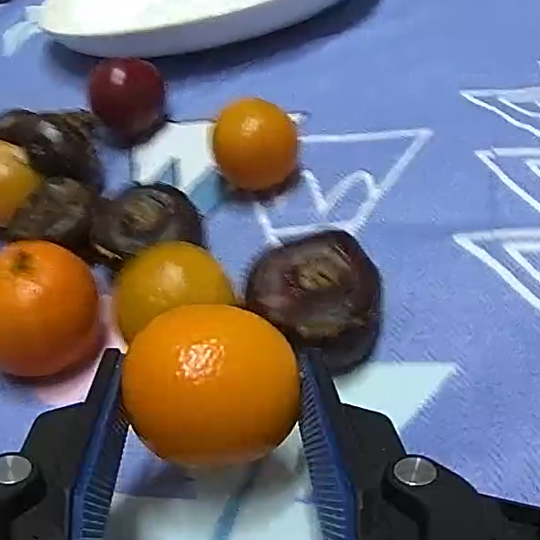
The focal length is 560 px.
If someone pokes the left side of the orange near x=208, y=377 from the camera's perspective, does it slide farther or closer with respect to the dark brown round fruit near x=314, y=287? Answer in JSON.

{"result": "closer"}

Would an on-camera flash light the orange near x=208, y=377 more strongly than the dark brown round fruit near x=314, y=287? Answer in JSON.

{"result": "yes"}

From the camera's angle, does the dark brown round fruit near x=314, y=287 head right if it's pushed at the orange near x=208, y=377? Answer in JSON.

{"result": "no"}

